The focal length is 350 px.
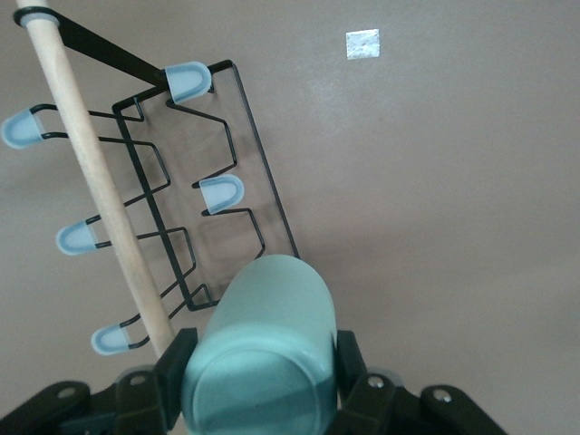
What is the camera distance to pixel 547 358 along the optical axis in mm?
358

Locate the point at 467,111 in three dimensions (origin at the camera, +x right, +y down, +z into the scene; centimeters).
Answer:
(16.3, -10.0, 32.5)

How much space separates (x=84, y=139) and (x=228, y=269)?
222 millimetres

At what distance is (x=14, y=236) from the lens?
39.6cm

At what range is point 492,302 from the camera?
1.161 feet

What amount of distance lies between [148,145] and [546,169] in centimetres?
38.8

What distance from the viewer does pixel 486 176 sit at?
1.095 feet

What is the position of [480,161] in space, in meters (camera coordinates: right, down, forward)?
(0.179, -0.054, 0.332)

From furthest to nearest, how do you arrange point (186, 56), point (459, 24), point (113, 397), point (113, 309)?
point (113, 309) > point (186, 56) > point (459, 24) > point (113, 397)

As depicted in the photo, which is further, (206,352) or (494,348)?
(494,348)

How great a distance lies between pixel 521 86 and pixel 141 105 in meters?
0.364

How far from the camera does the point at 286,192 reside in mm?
356

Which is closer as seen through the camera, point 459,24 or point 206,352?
point 206,352

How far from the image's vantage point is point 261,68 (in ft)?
1.105

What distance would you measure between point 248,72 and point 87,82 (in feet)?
0.552

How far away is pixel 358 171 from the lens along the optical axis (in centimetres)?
34.5

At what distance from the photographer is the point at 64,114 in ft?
0.584
